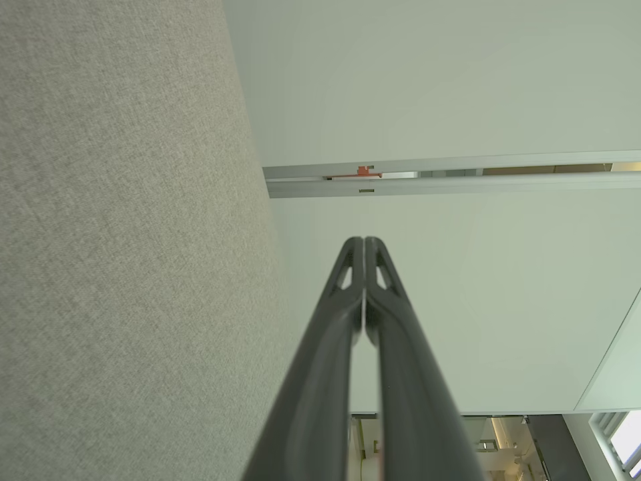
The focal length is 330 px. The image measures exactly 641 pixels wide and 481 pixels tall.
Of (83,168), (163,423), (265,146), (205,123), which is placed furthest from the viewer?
(265,146)

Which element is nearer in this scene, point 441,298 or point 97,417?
point 97,417

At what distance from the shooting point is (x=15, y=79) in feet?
0.46

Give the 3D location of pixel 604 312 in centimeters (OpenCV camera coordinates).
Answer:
(75.3, 19.5, 78.2)

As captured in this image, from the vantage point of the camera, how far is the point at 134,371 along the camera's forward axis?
0.20 meters

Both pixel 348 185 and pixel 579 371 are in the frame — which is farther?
pixel 579 371

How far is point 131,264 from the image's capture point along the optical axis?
201 millimetres

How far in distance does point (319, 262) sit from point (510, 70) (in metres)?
0.59

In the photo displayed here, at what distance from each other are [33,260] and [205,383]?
16.6cm

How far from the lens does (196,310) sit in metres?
0.26

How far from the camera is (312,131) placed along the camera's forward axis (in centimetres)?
68.6

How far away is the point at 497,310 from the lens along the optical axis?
0.83 metres

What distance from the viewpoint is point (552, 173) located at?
623mm

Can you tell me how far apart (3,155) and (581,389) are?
1340 millimetres

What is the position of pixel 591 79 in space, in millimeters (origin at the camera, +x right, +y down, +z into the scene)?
(497, -296, 528)

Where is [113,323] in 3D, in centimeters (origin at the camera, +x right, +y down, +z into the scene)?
(-11.3, 4.5, 18.8)

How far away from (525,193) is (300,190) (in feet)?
1.64

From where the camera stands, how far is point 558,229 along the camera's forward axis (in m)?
0.69

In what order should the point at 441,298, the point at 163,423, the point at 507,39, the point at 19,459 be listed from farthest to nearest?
the point at 441,298
the point at 507,39
the point at 163,423
the point at 19,459

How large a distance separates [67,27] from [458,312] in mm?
914

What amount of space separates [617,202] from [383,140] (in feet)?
1.73

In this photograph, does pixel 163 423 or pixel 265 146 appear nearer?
pixel 163 423

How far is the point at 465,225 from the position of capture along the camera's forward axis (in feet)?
2.39
